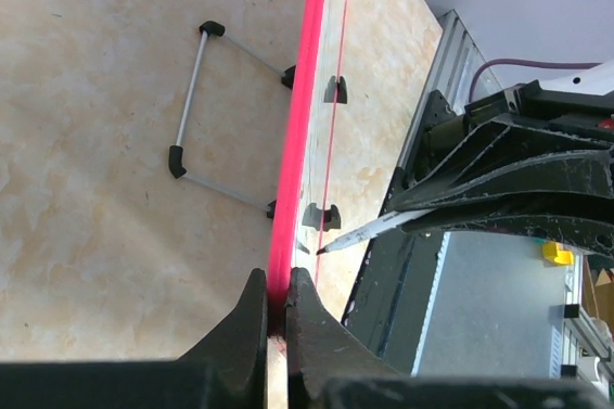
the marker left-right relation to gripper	right
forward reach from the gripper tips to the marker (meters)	0.104
